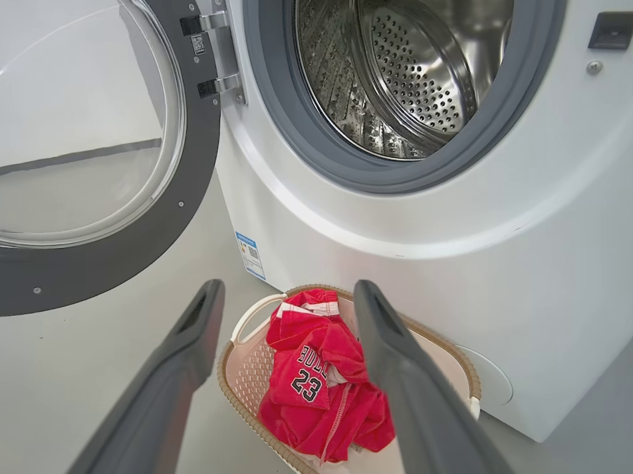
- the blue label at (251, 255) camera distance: 71.6 centimeters
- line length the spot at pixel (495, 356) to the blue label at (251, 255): 48.6 centimeters
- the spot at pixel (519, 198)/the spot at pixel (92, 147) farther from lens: the spot at pixel (92, 147)
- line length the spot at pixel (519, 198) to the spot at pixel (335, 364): 27.0 centimeters
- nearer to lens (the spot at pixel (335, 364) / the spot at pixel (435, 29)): the spot at pixel (335, 364)
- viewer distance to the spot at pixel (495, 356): 41.2 centimeters
